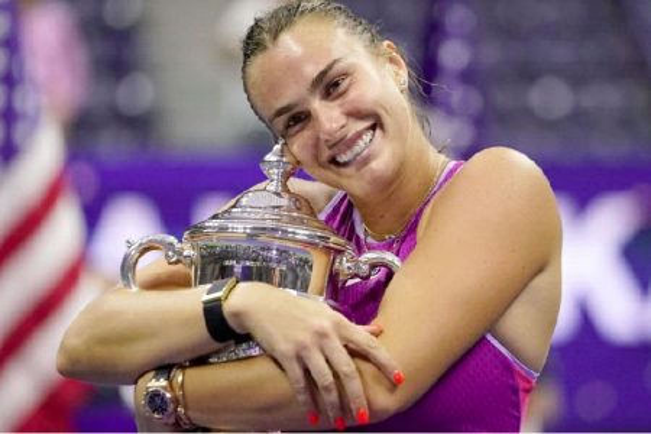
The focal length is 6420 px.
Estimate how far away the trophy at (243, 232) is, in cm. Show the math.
Edge pixels: (121, 260), (400, 260)
Physical size ≈ 29.6 cm
Apparent size = 400 - 121 = 279 px
Depth = focal length * physical size / apparent size = 6420 * 29.6 / 279 = 681.1 cm
